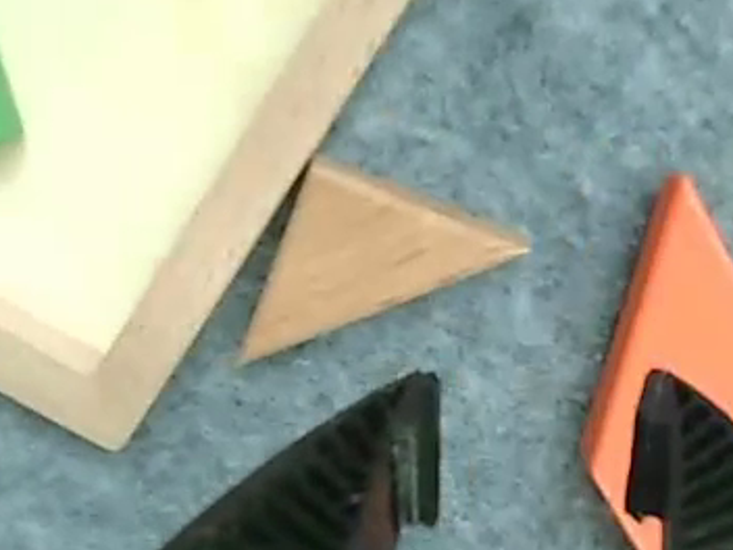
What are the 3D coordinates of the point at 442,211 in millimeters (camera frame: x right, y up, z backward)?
(11, 10, -142)

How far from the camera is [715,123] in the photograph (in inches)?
5.54

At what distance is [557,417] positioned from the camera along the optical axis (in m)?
0.16

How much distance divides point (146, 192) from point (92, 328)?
23 millimetres

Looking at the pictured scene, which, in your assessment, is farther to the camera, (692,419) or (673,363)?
(673,363)

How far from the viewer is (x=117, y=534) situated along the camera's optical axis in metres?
0.17

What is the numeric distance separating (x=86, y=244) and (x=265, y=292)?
0.03 m

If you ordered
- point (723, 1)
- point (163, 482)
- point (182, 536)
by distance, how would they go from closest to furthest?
point (182, 536) < point (723, 1) < point (163, 482)

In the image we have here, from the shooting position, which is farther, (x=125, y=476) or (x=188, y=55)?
(x=125, y=476)

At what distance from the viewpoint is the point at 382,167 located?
0.485 ft

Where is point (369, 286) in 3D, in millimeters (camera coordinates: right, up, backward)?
(1, -2, -144)

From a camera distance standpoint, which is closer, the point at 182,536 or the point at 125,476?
the point at 182,536

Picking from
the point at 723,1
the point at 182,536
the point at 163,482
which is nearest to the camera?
the point at 182,536

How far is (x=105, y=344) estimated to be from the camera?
0.15 meters

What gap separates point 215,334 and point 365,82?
1.87 inches

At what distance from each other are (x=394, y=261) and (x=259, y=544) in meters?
0.06

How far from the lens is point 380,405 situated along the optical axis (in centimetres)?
11.9

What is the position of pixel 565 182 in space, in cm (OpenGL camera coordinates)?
(3.1, 1.5, -14.6)

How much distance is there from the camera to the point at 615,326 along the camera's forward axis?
0.15 meters

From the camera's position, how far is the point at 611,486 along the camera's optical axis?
14.8 cm

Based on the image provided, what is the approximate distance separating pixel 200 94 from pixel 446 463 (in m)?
0.07

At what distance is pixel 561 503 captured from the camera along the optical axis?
16.0cm

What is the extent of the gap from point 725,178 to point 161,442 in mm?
102
